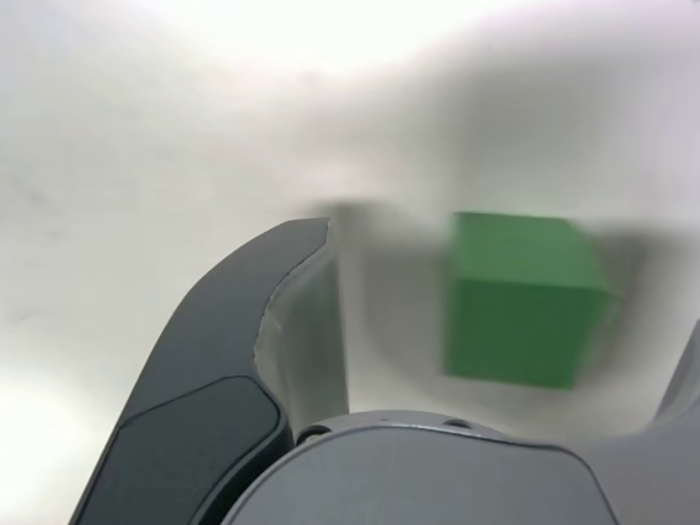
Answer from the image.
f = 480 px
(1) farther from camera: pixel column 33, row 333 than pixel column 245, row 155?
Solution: Yes.
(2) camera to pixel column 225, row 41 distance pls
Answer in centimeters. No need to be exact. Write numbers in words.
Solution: Fourteen centimetres.
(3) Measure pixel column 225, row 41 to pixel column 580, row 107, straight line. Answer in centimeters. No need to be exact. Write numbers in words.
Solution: Eleven centimetres.
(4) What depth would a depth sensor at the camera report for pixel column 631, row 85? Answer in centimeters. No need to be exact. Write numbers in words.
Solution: Fourteen centimetres.
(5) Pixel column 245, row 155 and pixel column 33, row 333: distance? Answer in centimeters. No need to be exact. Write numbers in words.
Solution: Sixteen centimetres.
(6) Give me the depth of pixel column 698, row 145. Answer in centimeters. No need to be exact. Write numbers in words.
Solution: Fourteen centimetres.
